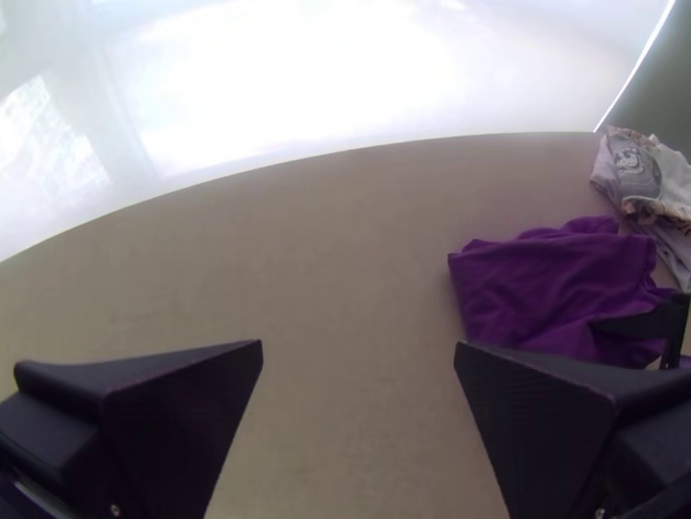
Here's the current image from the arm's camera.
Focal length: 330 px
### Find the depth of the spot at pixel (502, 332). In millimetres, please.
I'd say 261 mm.

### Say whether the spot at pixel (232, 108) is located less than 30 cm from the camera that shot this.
no

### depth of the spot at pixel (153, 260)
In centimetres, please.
The spot at pixel (153, 260) sits about 29.9 cm away.

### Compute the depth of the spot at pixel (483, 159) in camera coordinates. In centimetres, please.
Maybe 39.7 cm.

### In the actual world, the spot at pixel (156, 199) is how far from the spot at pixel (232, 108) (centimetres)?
Around 23.5 cm.

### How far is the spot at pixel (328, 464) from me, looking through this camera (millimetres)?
Approximately 225 mm.

